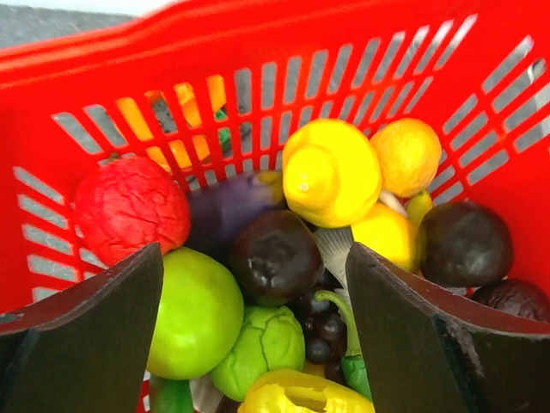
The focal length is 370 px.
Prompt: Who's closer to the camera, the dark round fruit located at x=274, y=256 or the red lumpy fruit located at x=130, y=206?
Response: The red lumpy fruit.

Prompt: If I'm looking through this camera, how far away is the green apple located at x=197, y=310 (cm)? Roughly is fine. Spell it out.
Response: Twenty-one centimetres.

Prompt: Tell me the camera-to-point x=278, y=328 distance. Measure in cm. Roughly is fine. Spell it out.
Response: Twenty-four centimetres.

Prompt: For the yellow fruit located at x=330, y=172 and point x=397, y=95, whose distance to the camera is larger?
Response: Point x=397, y=95.

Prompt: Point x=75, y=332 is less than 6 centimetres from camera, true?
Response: No.

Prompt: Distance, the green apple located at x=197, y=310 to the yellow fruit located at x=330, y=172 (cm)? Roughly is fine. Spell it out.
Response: Eleven centimetres.

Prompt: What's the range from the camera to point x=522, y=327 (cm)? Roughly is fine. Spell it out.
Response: Seven centimetres.

